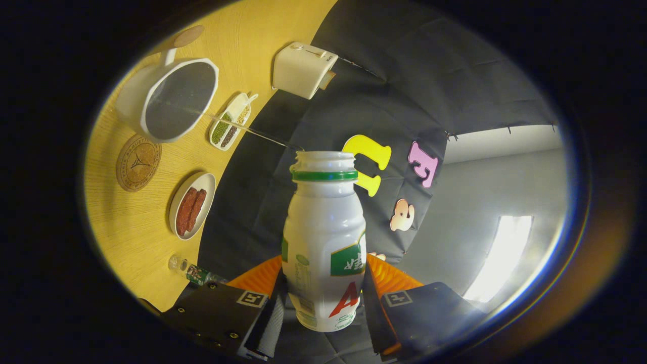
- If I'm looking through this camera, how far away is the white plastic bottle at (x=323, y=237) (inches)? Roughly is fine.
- 3 inches
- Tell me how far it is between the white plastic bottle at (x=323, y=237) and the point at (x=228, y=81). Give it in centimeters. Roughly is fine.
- 40 centimeters
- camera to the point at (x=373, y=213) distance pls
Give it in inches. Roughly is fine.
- 35 inches
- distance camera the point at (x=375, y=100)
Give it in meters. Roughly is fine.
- 0.86 meters
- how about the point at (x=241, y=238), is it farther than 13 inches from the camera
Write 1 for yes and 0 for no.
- 1
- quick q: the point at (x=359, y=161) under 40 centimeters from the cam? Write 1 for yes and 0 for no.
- 0
